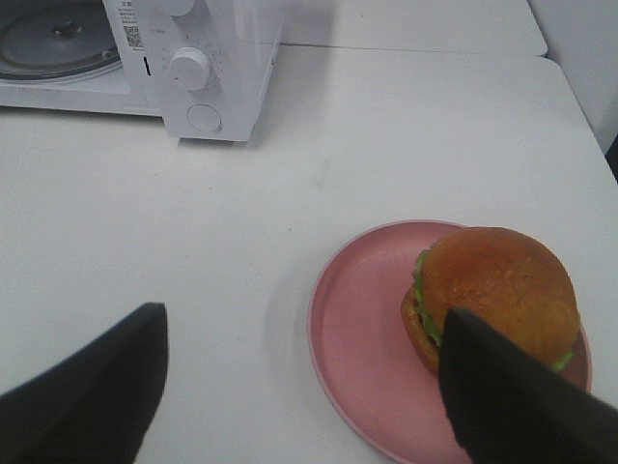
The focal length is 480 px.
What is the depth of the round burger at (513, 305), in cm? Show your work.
Physical size ≈ 11.6 cm
Opposite edges: (406, 294), (579, 312)
Size in pixels = √((579 − 406)² + (312 − 294)²) = 174 px
Distance from the camera = focal length × physical size / size in pixels = 480 × 11.6 / 174 = 32.0 cm
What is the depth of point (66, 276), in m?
0.428
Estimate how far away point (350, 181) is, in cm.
50.5
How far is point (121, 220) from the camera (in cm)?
47.1
